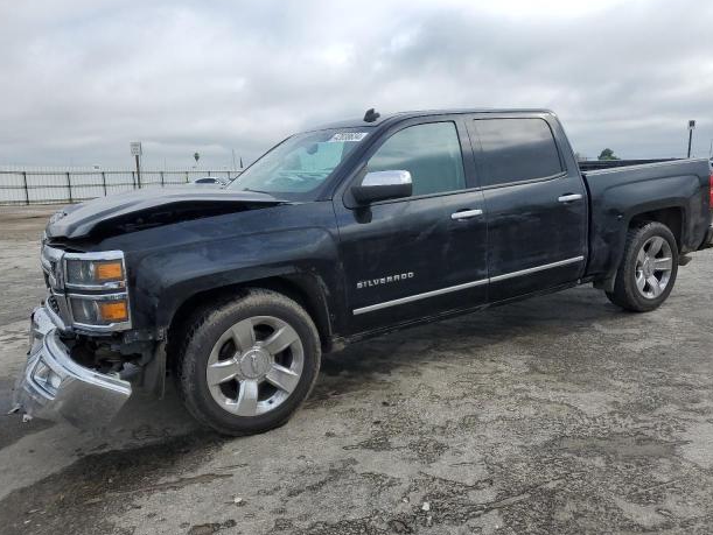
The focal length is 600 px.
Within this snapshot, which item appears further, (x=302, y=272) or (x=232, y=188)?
(x=232, y=188)

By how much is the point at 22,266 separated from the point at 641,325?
8.98 meters

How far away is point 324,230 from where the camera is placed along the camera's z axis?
3.61m

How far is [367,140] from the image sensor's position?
156 inches

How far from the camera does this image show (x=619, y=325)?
530 cm

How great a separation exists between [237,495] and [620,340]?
342 centimetres

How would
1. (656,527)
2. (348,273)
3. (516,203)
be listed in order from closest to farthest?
(656,527) < (348,273) < (516,203)

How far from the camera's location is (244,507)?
8.98 ft

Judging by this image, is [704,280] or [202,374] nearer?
[202,374]

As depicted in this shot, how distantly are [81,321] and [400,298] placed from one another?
1.89 metres

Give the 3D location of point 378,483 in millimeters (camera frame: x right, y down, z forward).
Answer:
(106, 1027, 2871)

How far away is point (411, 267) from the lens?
393 cm

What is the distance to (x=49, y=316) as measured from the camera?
3556mm

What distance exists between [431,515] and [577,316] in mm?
3605

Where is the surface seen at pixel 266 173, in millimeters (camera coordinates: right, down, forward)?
(-680, -716, 4588)

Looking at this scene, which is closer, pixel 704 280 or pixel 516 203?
pixel 516 203

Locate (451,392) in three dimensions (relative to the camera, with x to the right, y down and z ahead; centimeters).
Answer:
(62, 82, 395)

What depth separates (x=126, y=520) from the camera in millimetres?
2693

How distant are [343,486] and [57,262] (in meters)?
1.89

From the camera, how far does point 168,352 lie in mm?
3387

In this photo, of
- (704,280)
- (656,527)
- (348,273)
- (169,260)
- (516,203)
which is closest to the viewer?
(656,527)

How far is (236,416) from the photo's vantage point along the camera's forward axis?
3.35 meters

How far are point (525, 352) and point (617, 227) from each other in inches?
54.3
